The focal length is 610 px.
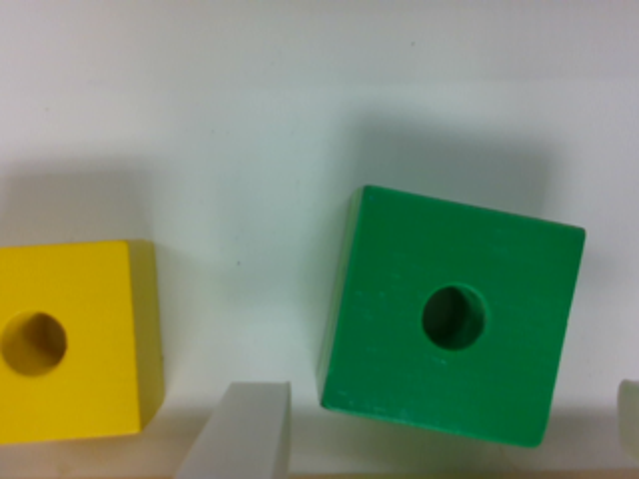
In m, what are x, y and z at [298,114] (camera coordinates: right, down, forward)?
(-0.007, -0.038, 0.186)

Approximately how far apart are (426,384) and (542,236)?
5.0 cm

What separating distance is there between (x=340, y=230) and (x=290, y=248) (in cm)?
1.6

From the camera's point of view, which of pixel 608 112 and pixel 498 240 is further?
pixel 608 112

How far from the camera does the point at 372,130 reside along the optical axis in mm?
188

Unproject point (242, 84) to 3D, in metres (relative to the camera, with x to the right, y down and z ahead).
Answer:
(-0.024, -0.046, 0.185)

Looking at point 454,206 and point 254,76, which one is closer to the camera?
point 454,206

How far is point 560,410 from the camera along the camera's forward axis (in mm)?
194

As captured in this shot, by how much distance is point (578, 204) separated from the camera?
19.2cm

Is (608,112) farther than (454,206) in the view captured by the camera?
Yes

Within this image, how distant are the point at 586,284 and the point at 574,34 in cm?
7.7

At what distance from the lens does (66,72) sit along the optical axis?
182 mm

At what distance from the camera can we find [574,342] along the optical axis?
0.19m

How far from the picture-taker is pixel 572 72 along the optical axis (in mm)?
191

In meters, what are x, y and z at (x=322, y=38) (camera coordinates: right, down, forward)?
(0.000, -0.060, 0.186)

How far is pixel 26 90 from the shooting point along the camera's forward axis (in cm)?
18.2

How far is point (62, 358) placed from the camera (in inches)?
6.68

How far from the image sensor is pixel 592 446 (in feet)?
0.64

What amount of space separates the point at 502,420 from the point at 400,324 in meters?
0.04

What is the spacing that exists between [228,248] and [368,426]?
0.229ft

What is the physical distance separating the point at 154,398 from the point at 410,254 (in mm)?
82
